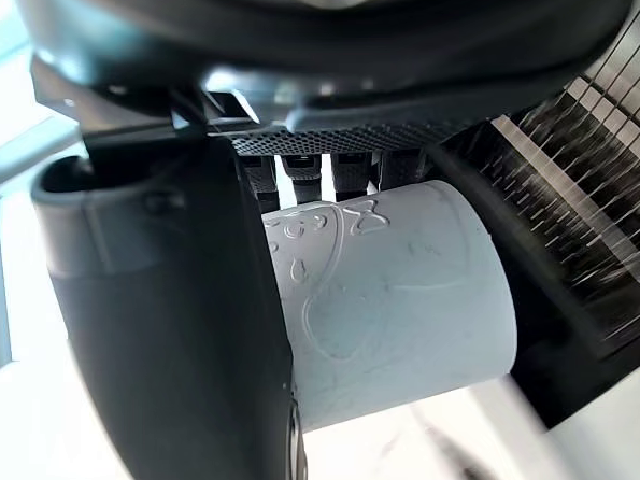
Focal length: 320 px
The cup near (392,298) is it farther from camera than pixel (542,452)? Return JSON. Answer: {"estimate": false}
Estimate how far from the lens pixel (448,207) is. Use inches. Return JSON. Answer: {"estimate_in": 3.8}
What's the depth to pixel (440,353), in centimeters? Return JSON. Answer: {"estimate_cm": 8.8}
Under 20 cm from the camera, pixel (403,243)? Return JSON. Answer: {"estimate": true}
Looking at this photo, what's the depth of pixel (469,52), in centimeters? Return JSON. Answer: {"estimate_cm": 4.5}
